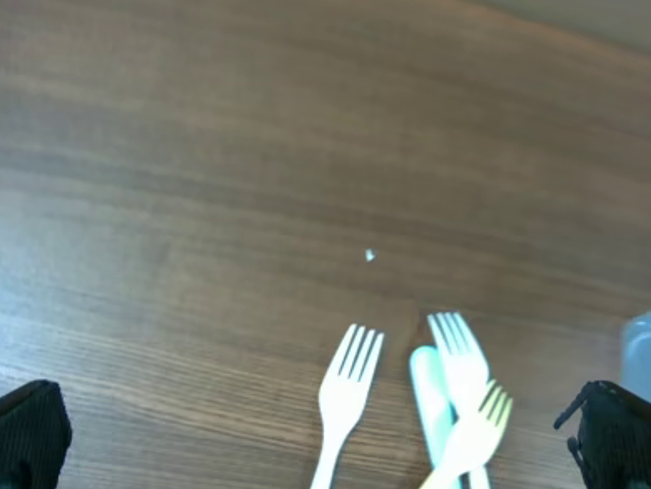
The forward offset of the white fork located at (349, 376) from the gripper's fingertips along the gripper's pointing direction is 17.8 centimeters.
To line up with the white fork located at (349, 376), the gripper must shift right.
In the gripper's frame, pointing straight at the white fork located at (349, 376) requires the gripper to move down.
